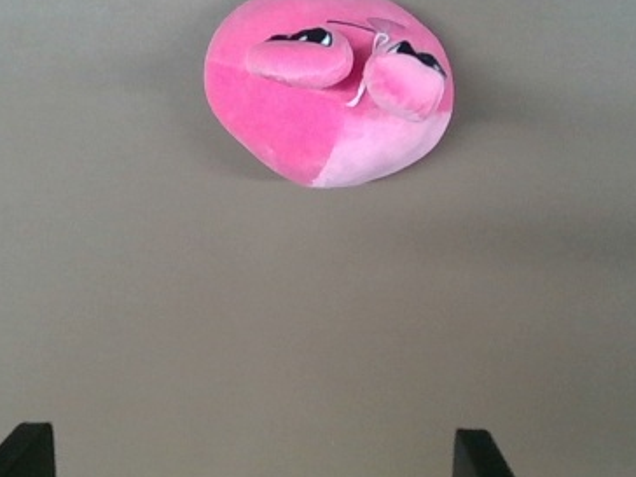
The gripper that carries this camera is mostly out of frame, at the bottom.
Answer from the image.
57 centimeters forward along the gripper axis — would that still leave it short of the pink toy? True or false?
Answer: False
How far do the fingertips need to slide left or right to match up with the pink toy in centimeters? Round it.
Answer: Looks like 3 centimeters to the right.
